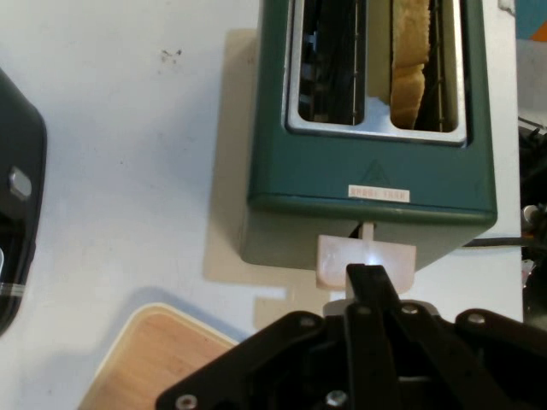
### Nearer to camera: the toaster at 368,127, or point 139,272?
the toaster at 368,127

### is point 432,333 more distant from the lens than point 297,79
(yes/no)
no

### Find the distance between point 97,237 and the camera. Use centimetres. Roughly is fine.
40 cm

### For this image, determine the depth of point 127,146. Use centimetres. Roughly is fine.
42 cm

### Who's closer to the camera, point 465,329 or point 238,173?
point 465,329

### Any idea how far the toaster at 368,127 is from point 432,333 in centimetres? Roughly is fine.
15 cm

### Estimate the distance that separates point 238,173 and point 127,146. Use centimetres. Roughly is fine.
9 cm

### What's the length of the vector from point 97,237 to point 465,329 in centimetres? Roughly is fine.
32 cm

